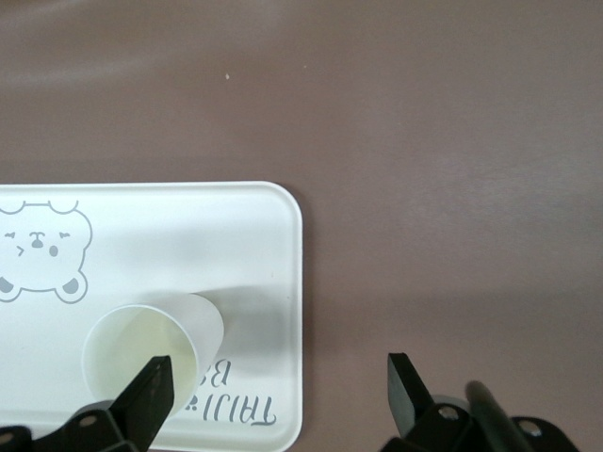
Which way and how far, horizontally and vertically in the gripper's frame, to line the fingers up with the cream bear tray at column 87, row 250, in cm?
The sideways and vertical offset from the gripper's axis to the cream bear tray at column 87, row 250 is 17.6 cm left and 2.2 cm up.

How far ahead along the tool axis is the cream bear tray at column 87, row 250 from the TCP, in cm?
The forward distance from the fingertips along the tool axis to the cream bear tray at column 87, row 250 is 15.7 cm.

